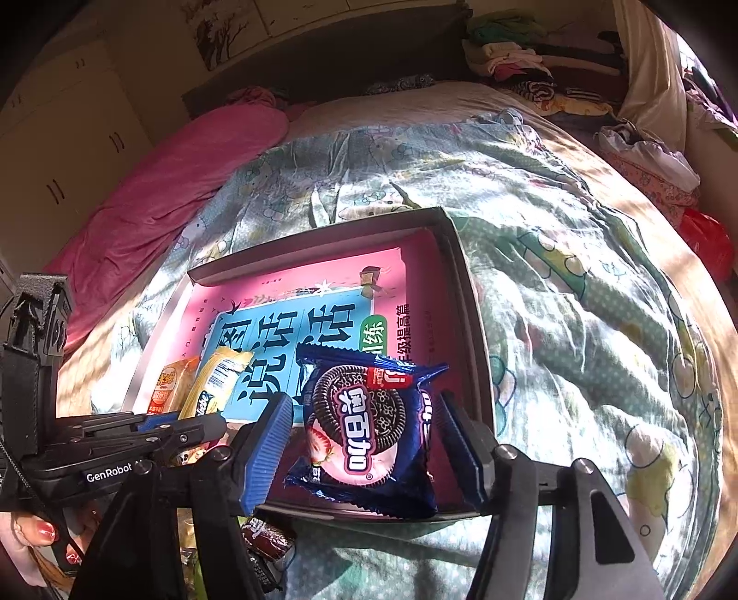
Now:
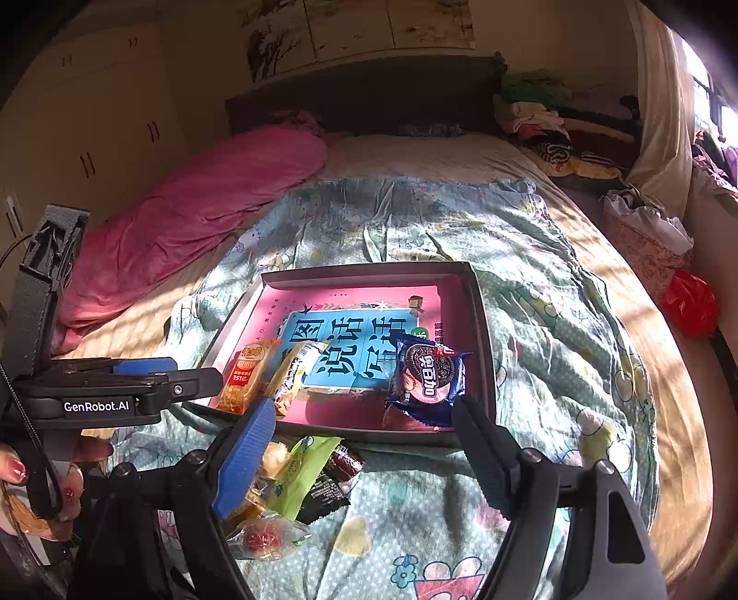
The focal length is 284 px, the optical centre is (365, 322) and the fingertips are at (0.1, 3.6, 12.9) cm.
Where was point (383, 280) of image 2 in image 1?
[328, 251]
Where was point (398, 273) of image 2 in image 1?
[347, 238]
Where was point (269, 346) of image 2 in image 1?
[183, 368]
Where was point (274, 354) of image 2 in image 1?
[191, 378]
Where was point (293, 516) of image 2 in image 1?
out of view
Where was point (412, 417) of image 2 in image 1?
[336, 499]
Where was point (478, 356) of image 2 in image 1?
[467, 351]
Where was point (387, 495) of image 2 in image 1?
[334, 576]
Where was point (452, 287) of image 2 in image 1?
[422, 246]
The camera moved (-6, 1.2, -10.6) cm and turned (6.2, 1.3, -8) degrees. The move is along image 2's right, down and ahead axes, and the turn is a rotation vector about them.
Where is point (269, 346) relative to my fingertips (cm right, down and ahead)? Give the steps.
Same point in image 1: (183, 368)
Lens distortion: too large to triangulate
Estimated depth ≈ 30.1 cm
Right of the camera ≈ -10.7 cm
Down from the camera ≈ 2.6 cm
Offset = (right, down, depth) - fingertips = (-10.7, 2.6, 30.1) - (0.1, 3.6, 12.9) = (-10.8, -1.0, 17.2) cm
Between the fingers? no
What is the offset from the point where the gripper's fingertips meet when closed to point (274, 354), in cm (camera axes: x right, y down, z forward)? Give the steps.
Same point in image 1: (191, 378)
Lens distortion: too large to triangulate
Estimated depth ≈ 30.6 cm
Right of the camera ≈ -10.2 cm
Down from the camera ≈ 3.6 cm
Offset = (right, down, depth) - fingertips = (-10.2, 3.6, 30.6) - (0.1, 3.6, 12.9) = (-10.3, 0.0, 17.7) cm
Between the fingers? no
